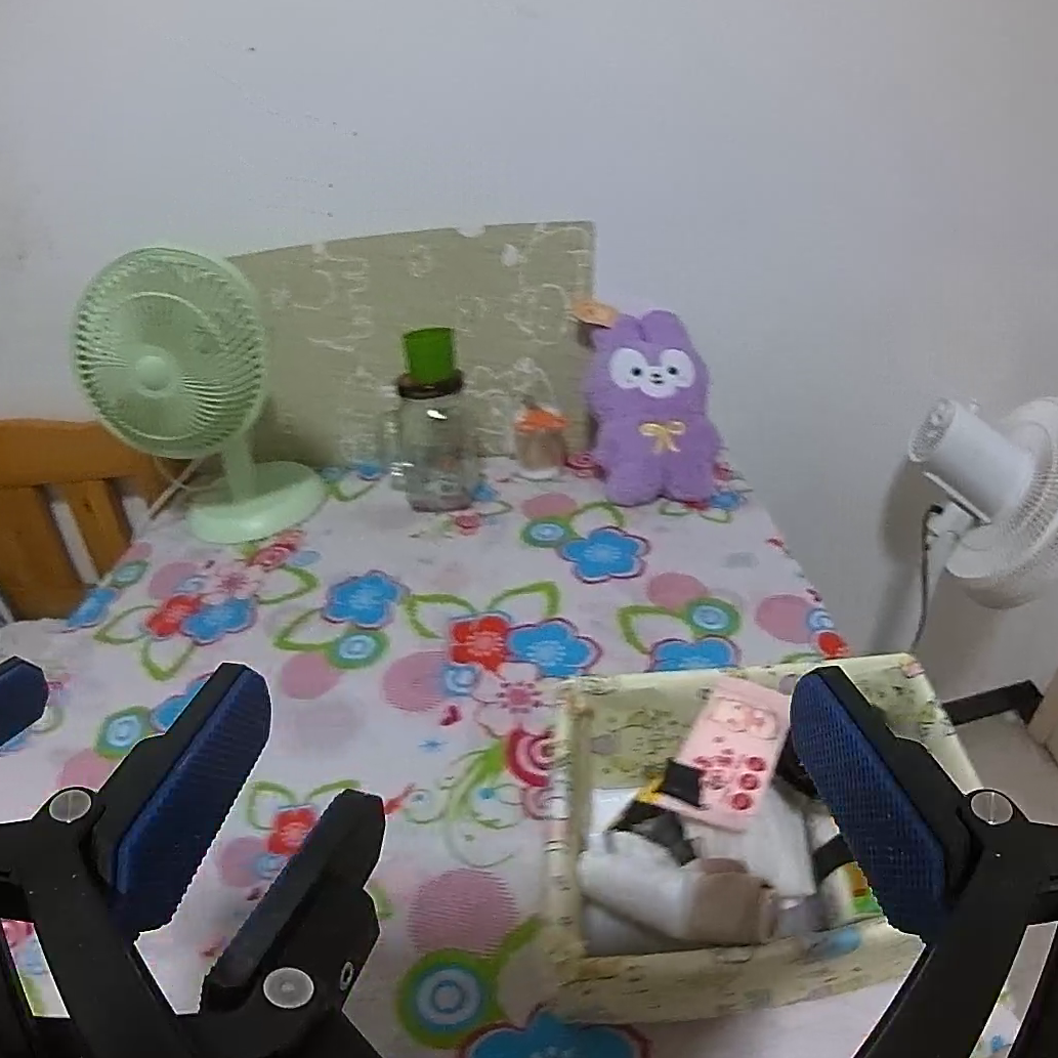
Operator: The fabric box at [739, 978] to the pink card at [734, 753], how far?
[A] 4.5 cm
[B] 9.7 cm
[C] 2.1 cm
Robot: [B]
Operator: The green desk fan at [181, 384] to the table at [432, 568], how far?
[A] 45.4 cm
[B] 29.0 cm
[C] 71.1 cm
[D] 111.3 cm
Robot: [B]
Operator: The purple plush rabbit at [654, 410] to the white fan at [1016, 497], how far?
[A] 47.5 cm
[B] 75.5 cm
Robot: [A]
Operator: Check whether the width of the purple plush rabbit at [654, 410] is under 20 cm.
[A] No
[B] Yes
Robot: [B]
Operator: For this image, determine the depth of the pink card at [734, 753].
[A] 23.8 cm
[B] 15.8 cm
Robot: [A]
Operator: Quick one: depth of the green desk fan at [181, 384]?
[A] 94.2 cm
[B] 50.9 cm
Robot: [B]
